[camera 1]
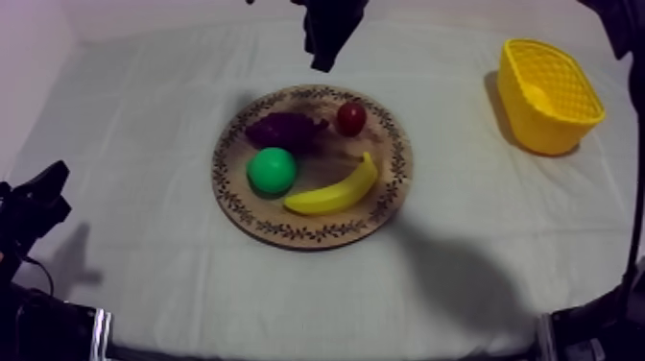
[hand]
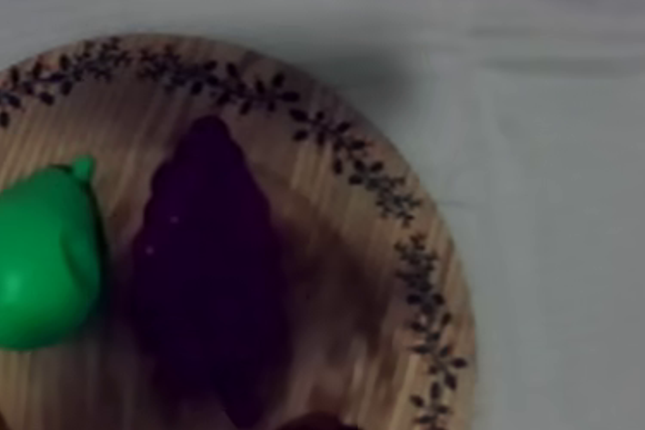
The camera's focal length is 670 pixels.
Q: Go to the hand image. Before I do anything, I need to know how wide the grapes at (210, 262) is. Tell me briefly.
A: Something like 2.5 inches.
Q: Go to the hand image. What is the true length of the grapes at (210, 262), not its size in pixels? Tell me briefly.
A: I'd guess 4.5 inches.
